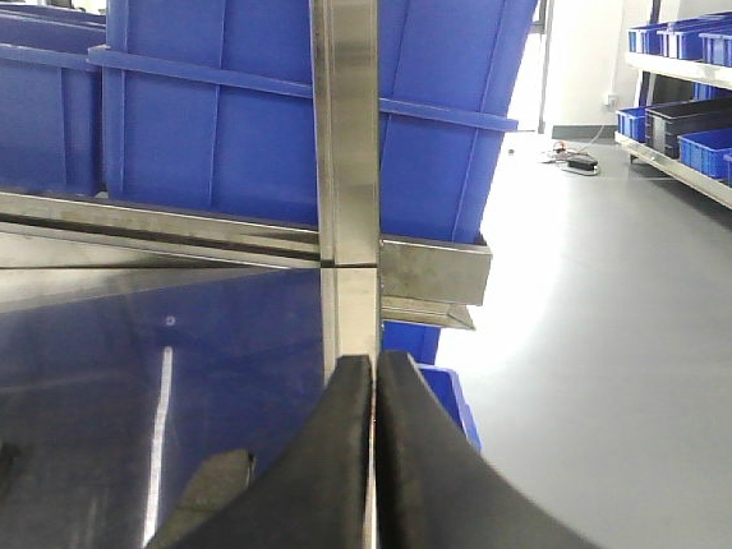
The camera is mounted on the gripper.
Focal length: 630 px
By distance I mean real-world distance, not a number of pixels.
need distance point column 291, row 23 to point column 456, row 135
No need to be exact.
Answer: I'd say 9 in.
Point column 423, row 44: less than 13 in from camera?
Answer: no
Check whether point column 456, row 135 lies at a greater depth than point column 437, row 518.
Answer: yes
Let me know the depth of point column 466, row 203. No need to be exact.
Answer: I'd estimate 30 in.
